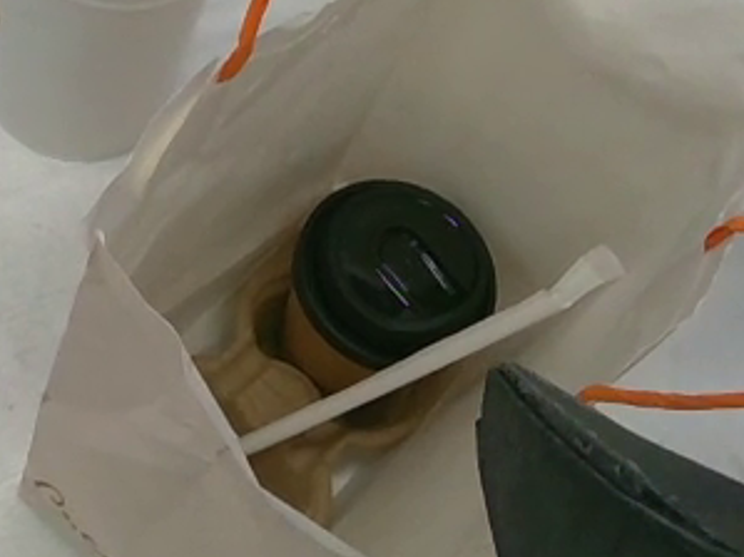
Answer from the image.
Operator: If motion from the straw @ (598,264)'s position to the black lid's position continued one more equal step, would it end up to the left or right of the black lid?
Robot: Left.
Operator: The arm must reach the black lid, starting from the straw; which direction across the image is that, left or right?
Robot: Left.
